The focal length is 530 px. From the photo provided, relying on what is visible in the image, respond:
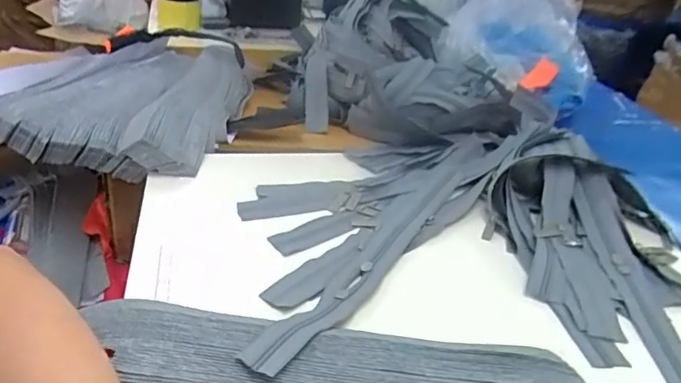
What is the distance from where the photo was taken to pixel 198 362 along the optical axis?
1.095 feet

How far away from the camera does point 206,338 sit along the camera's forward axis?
35.0cm

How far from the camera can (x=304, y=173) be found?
600 millimetres

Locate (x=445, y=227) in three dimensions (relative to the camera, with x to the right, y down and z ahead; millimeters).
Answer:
(105, 36, 534)

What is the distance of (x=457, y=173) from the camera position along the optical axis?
0.610m

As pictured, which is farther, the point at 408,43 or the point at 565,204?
the point at 408,43

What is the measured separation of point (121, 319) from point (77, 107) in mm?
340

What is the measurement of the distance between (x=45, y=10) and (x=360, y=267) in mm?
934

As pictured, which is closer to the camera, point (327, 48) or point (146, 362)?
point (146, 362)

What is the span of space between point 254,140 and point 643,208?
453 mm

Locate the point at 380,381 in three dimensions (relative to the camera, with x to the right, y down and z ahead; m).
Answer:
(0.025, 0.120, 0.339)

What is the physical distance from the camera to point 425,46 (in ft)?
2.774

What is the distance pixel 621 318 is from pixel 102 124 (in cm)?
54.5

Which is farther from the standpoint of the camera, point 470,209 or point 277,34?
point 277,34

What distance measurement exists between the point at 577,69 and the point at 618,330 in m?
0.619

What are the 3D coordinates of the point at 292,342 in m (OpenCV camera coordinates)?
(-0.032, 0.101, 0.355)

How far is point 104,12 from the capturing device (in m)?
1.006

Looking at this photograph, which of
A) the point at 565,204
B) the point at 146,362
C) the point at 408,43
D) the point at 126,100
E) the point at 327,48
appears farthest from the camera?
the point at 408,43

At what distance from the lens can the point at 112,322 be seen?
357 millimetres

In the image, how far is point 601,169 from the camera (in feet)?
1.911

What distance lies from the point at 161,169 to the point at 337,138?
23.7 cm

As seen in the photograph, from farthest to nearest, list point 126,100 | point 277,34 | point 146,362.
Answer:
point 277,34 → point 126,100 → point 146,362

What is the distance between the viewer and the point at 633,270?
0.494 metres
